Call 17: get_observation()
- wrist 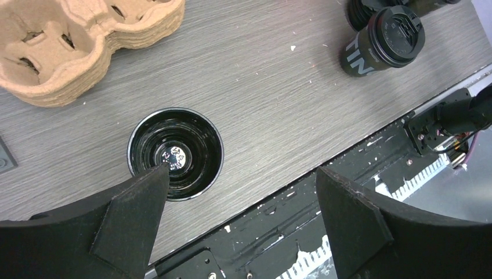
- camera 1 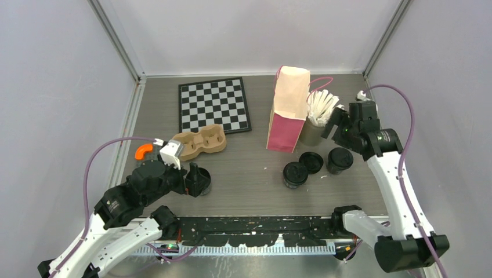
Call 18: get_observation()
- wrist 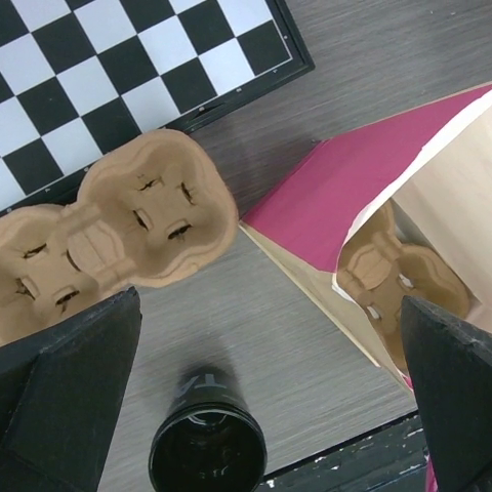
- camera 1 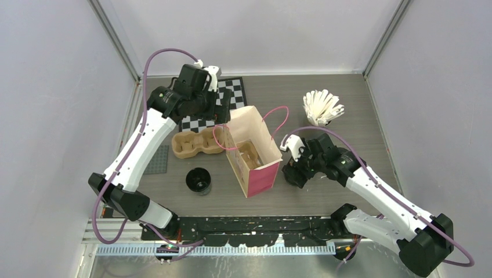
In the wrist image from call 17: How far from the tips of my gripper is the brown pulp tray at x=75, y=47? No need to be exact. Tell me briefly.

It's 26 centimeters.

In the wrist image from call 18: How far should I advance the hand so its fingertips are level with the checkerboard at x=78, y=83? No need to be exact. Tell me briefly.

Roughly 25 centimeters.

